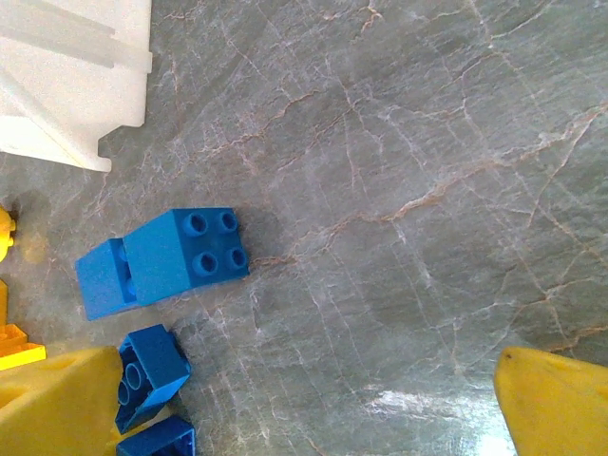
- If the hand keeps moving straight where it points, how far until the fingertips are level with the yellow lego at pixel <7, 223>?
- About 20.9 cm
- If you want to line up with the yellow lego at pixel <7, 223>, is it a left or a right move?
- Left
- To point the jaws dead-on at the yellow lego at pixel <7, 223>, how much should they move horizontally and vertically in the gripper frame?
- 25.3 cm to the left, then 6.2 cm down
